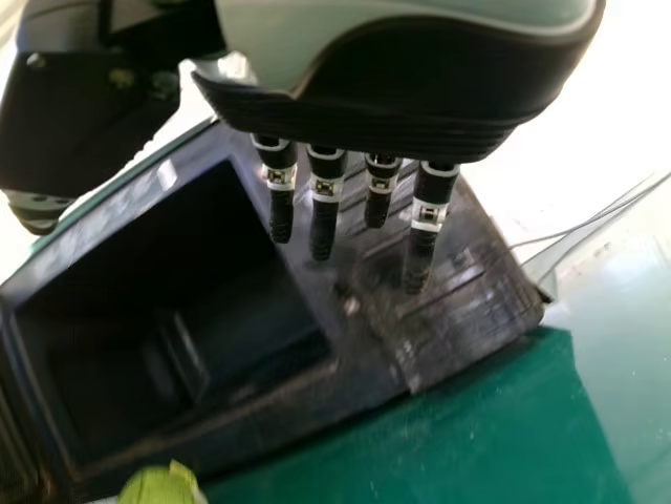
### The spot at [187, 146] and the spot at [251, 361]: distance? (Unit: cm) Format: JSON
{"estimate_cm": 37.2}

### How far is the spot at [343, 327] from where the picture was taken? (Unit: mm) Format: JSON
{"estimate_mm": 264}

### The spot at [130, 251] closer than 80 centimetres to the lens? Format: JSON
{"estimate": true}

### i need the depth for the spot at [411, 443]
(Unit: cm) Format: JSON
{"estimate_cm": 18.1}

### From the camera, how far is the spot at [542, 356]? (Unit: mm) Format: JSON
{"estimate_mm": 206}

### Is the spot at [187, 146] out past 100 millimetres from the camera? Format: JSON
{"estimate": true}

